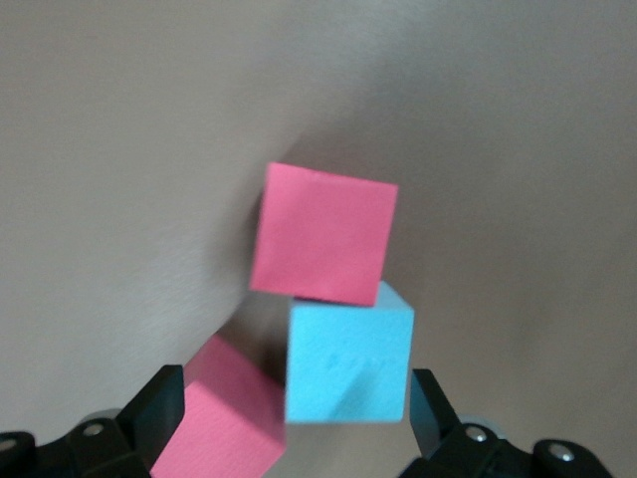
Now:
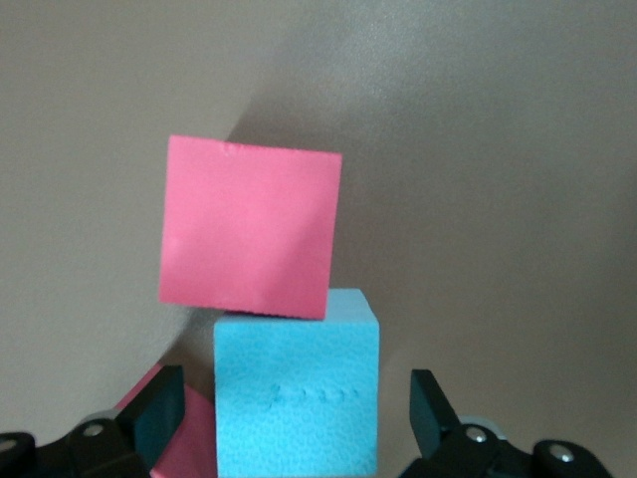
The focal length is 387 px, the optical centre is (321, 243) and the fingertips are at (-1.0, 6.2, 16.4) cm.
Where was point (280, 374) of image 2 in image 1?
[338, 346]
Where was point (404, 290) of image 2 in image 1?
[418, 283]
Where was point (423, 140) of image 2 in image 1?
[441, 166]
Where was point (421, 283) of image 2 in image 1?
[431, 279]
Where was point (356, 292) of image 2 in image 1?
[385, 284]
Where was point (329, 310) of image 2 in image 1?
[377, 300]
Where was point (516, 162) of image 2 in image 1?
[512, 188]
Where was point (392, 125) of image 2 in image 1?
[418, 152]
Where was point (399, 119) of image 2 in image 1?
[423, 147]
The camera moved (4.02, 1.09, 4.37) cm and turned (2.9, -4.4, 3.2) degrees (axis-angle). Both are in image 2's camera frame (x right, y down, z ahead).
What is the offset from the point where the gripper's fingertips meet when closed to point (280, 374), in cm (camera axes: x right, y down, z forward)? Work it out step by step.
Match in image 1: (338, 346)
Lens distortion: small
Without the rotation = (338, 346) rotated by (-2.9, 4.4, -3.2) degrees = (375, 366)
Disparity in x = 375 - 280 = 95 px
Pixels from centre = 375 - 321 = 54 px
Depth = (focal length * move right - pixels from centre * move ahead) / disparity = (387 * 4.02 - 54 * 4.37) / 95 = (1555.74 - 235.98) / 95 = 1319.76 / 95 = 13.9 cm
Right of the camera = (x - centre x) * depth / focal length = (280 - 321) * 13.9 / 387 = -1.5 cm
Down from the camera = (y - centre y) * depth / focal length = (374 - 243) * 13.9 / 387 = 4.7 cm
From the fingertips = (right, down, depth) - fingertips = (-1.5, 4.7, 13.9) - (-1.0, 6.2, 16.4) = (-0.5, -1.5, -2.5) cm
Between the fingers? maybe
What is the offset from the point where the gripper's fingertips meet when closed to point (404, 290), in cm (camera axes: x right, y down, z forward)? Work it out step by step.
Match in image 1: (418, 283)
Lens distortion: small
Without the rotation = (418, 283) rotated by (-2.9, 4.4, -3.2) degrees = (454, 298)
Disparity in x = 454 - 404 = 50 px
Pixels from centre = 454 - 321 = 133 px
Depth = (focal length * move right - pixels from centre * move ahead) / disparity = (387 * 4.02 - 133 * 4.37) / 50 = (1555.74 - 581.21) / 50 = 974.53 / 50 = 19.5 cm
Right of the camera = (x - centre x) * depth / focal length = (404 - 321) * 19.5 / 387 = 4.2 cm
Down from the camera = (y - centre y) * depth / focal length = (290 - 243) * 19.5 / 387 = 2.4 cm
From the fingertips = (right, down, depth) - fingertips = (4.2, 2.4, 19.5) - (-1.0, 6.2, 16.4) = (5.2, -3.8, 3.1) cm
Between the fingers? no
